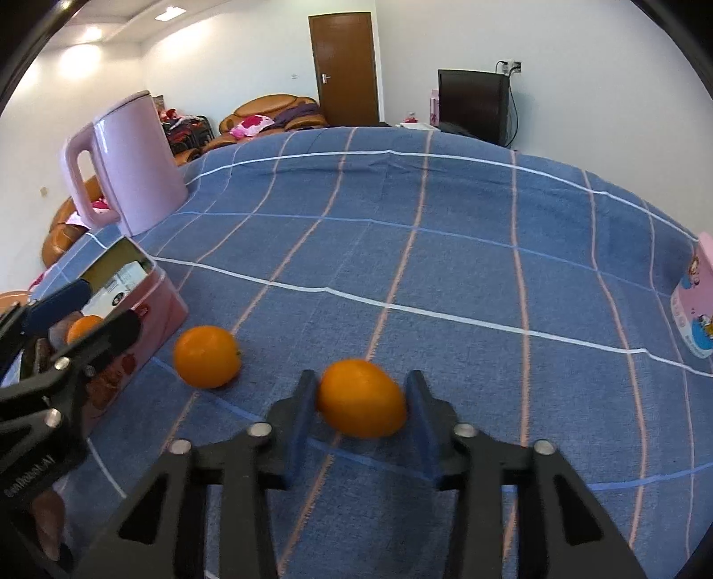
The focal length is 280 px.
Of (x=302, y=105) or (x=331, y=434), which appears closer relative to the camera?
(x=331, y=434)

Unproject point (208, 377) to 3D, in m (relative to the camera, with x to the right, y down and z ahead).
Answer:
(-0.079, 0.037, 0.125)

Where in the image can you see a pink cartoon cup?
[698,312]

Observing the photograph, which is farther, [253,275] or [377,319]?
[253,275]

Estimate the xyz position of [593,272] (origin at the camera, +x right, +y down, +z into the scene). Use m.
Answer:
(0.208, -0.030, 0.176)

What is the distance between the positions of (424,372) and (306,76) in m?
4.322

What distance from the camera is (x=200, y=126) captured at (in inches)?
107.64

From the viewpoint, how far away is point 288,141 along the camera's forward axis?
29.5 cm

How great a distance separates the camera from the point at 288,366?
146 mm

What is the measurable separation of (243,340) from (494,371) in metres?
0.148

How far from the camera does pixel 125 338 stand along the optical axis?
0.090 metres

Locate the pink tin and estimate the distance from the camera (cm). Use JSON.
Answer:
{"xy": [165, 303], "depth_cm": 15.8}

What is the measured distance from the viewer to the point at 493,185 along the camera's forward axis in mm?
218

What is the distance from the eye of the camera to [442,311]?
0.163 metres

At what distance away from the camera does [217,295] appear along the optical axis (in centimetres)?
19.1

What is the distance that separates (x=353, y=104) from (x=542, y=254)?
4289mm

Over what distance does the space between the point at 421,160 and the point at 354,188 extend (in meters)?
0.074

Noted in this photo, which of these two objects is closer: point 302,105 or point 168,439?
point 168,439

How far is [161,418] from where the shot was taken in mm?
124
